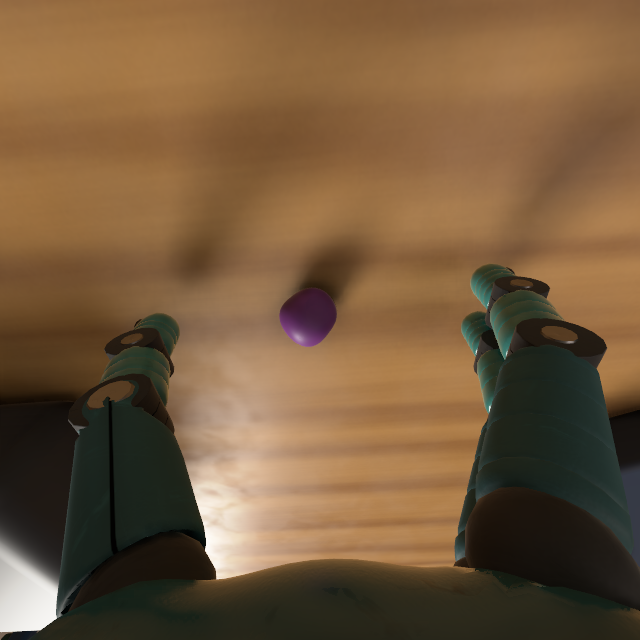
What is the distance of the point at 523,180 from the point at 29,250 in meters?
0.227

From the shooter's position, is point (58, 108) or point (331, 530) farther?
point (331, 530)

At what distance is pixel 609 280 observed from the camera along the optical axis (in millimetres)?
143

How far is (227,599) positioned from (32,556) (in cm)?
19.6

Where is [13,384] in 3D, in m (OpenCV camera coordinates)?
(-0.189, 0.040, 0.170)

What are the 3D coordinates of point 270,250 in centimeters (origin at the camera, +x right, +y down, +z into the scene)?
(-2.4, -3.3, 13.3)

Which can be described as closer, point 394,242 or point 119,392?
point 119,392

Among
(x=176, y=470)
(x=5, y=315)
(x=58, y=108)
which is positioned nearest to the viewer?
(x=176, y=470)

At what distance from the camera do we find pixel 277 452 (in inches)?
8.16

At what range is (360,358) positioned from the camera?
0.165 meters

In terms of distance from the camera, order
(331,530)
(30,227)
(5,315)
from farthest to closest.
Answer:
(331,530), (5,315), (30,227)

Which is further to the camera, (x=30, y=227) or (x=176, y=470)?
(x=30, y=227)

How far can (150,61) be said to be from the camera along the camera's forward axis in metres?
0.099

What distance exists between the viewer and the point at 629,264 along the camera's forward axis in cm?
13.9

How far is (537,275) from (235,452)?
222mm

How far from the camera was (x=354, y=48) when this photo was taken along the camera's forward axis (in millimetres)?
98

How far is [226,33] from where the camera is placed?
95mm

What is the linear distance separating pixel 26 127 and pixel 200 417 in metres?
0.165

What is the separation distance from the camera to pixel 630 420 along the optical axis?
0.186 m

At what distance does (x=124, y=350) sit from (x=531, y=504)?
0.115 meters

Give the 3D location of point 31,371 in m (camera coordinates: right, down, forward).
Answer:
(-0.173, 0.031, 0.166)

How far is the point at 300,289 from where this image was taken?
0.143 meters

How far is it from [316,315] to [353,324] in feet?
0.116
